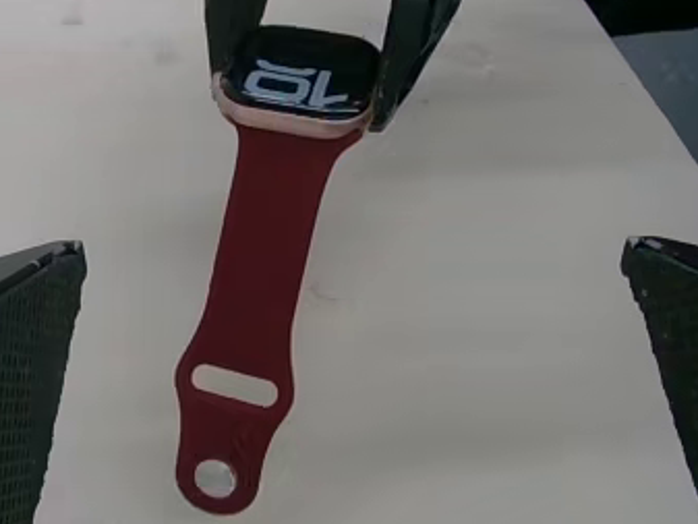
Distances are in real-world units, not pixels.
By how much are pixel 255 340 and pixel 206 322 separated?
1.2 cm

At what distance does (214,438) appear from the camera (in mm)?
188

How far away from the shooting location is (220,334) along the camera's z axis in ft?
0.602

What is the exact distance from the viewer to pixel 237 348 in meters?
0.184

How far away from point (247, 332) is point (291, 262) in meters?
0.019

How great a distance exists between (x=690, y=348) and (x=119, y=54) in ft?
1.019

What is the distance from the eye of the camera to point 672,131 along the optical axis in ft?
1.103

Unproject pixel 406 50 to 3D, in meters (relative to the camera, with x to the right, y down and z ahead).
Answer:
(0.012, -0.048, 0.183)

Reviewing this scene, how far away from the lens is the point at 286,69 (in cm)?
18.6

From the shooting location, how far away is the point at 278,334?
183mm

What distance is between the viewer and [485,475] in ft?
0.732

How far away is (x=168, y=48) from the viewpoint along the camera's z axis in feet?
1.161

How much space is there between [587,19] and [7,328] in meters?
0.371

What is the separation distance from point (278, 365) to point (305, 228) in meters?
0.031

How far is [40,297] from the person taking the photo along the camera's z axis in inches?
3.37

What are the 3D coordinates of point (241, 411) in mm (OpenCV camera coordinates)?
(-25, 34, 186)

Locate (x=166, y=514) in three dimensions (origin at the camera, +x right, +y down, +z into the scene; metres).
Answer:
(-0.046, 0.063, 0.206)
